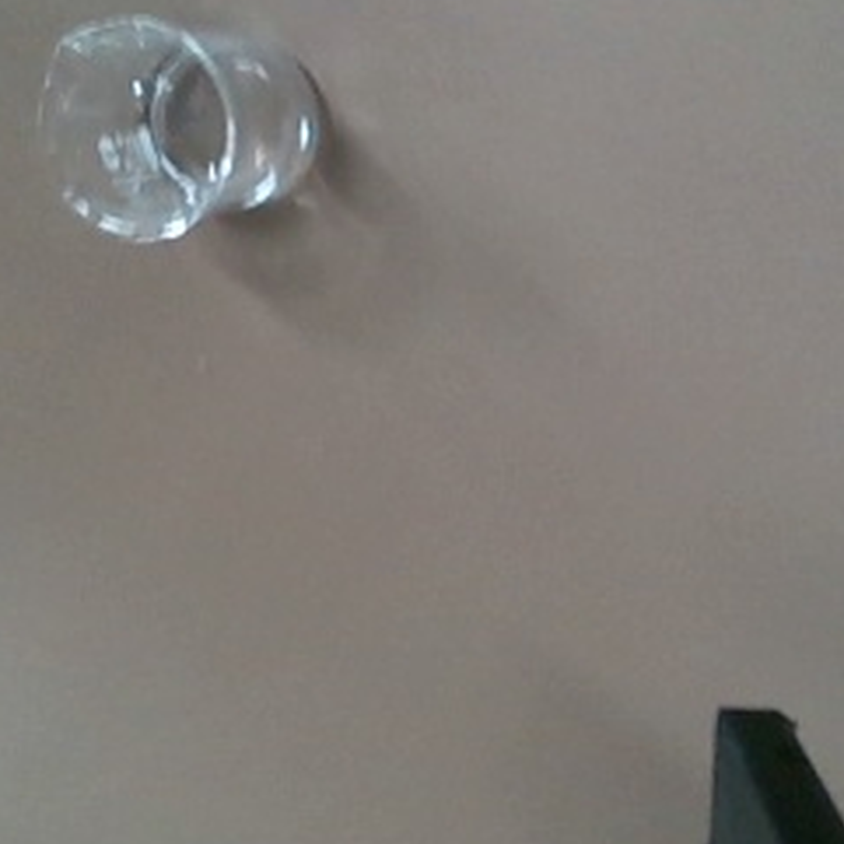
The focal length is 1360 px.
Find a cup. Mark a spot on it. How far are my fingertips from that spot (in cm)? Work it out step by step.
Where the fingertips would meet: at (329, 737), depth ≈ 16.4 cm
Cup: at (173, 124), depth ≈ 35.7 cm
Forward = object depth - fingertip depth = 35.7 - 16.4 = 19.3 cm
Right of the fingertips ≈ -5.4 cm
Down from the fingertips ≈ -9.1 cm
Distance = sqrt(forward^2 + right^2 + down^2) = sqrt(19.3^2 + (-5.4)^2 + (-9.1)^2) = 22.0 cm
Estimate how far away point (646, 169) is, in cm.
32.3
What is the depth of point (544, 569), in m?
0.339
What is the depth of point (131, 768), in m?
0.382
